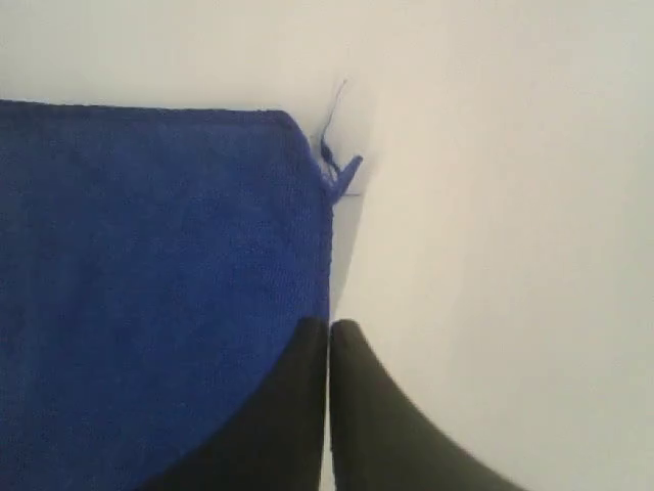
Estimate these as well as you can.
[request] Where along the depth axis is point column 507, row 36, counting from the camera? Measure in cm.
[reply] Depth: 19.8cm.
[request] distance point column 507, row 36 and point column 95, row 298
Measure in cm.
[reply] roughly 19.2cm
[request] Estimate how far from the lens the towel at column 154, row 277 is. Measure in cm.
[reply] Roughly 20.1cm from the viewpoint.
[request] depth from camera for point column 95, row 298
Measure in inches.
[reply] About 7.9in from the camera.
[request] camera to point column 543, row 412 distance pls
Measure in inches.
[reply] It's about 7.5in away.
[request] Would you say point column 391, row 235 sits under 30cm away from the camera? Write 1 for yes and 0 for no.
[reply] 1
